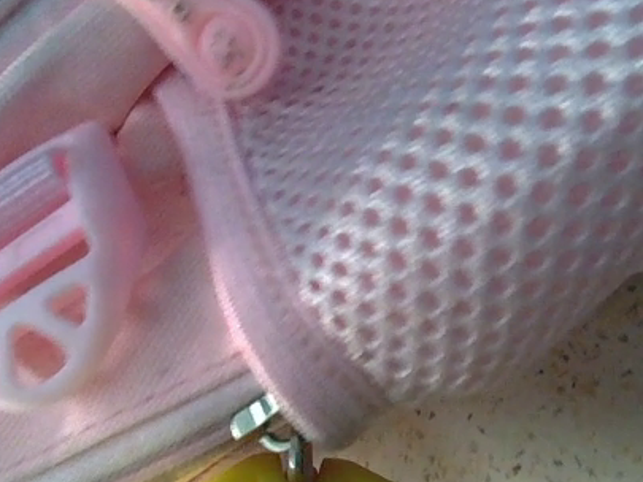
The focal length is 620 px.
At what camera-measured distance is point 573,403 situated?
0.547 ft

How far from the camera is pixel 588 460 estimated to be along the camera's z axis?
0.156 meters

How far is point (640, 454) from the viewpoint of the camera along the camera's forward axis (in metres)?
0.151

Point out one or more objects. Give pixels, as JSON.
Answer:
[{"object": "pink plastic buckle", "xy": [23, 305]}, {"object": "pink mesh side pocket", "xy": [500, 116]}]

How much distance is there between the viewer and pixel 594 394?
0.165 m

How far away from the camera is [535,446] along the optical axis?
0.543 ft

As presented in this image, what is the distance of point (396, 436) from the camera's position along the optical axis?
0.190 m

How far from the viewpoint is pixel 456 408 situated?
18.5 cm

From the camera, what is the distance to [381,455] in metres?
0.189
